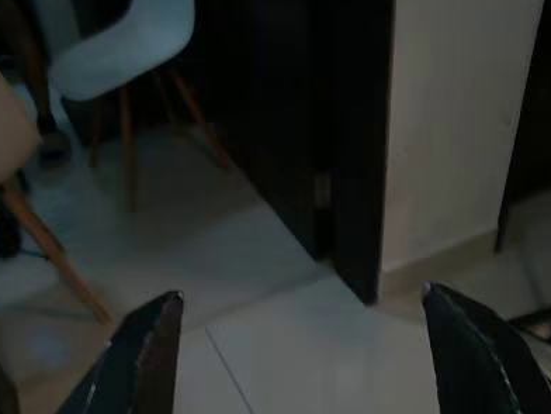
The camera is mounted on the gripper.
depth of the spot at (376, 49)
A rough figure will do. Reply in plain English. I'd say 37in.
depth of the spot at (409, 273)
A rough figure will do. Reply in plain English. I'd say 49in.
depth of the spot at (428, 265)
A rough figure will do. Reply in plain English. I'd say 50in.
